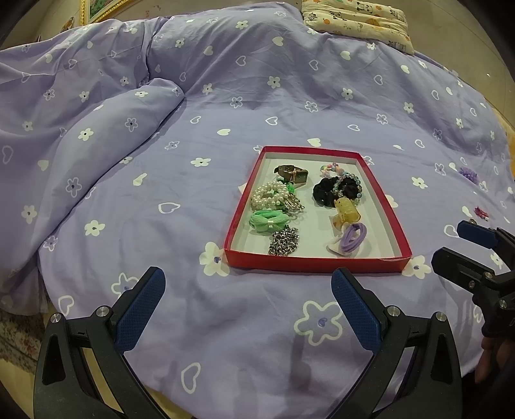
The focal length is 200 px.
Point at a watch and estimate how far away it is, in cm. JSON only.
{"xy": [295, 175], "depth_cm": 31.8}
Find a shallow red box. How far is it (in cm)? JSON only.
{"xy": [385, 250], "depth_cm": 20.2}
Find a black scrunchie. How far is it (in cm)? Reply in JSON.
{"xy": [322, 191], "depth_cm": 28.5}
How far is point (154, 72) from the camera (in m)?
0.603
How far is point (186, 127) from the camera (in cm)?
55.4
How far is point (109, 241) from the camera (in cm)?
25.2
